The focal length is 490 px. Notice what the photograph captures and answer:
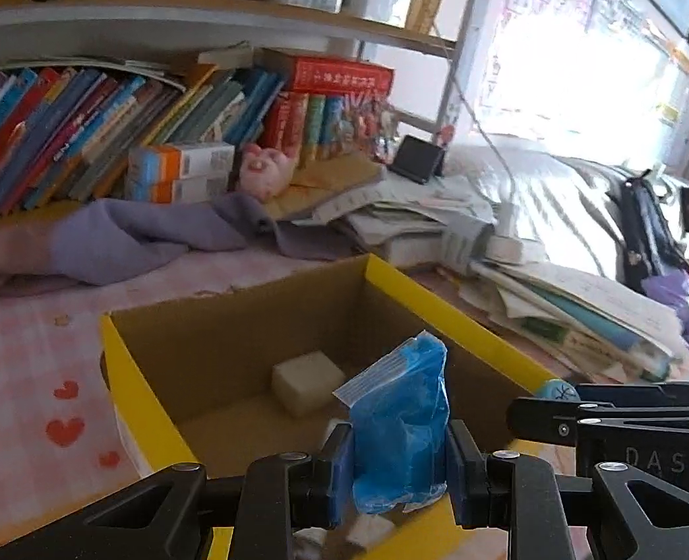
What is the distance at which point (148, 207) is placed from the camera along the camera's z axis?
60.9 cm

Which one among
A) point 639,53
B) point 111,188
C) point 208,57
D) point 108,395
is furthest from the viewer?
point 639,53

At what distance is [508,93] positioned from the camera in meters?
1.40

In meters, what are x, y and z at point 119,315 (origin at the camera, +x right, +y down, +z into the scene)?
(-0.149, 0.021, 0.302)

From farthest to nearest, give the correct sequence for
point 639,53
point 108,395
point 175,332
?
1. point 639,53
2. point 108,395
3. point 175,332

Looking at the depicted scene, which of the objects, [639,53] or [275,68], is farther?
[639,53]

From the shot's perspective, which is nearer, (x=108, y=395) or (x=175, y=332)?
(x=175, y=332)

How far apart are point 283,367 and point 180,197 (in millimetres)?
364

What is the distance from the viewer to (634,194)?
164.4 centimetres

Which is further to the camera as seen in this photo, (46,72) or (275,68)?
(275,68)

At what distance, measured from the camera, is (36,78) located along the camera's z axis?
1.697 feet

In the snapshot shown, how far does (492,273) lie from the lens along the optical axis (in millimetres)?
630

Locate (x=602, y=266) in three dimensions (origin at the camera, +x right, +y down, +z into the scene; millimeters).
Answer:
(875, -58, 1514)

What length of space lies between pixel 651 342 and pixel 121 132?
762 mm

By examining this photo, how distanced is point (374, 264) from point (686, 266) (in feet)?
6.30

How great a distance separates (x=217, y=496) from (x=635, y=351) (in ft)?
1.87

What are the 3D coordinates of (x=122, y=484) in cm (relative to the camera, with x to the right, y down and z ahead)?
(-16.9, 14.6, 31.6)

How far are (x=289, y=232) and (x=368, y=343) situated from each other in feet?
0.94

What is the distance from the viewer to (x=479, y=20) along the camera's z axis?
2.565 ft

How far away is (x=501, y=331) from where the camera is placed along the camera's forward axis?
603 millimetres

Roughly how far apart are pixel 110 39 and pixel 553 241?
1209mm

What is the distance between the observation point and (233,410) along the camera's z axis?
40.8 centimetres

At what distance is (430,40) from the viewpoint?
2.544 feet
